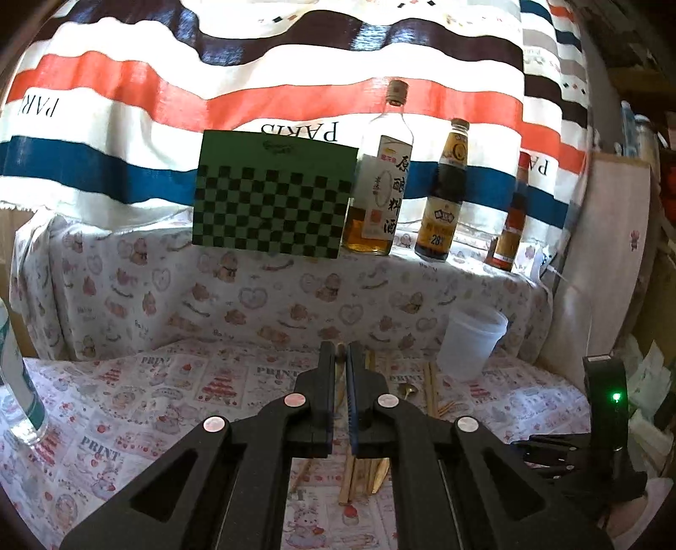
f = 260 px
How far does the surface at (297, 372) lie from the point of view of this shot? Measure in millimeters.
Around 316 mm
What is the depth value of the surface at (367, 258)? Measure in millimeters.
Around 340 mm
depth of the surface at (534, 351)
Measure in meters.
Around 0.477 m
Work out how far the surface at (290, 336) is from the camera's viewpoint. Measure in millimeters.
Around 352 mm
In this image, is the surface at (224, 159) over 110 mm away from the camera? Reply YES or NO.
YES
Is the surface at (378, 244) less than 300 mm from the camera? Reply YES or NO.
NO
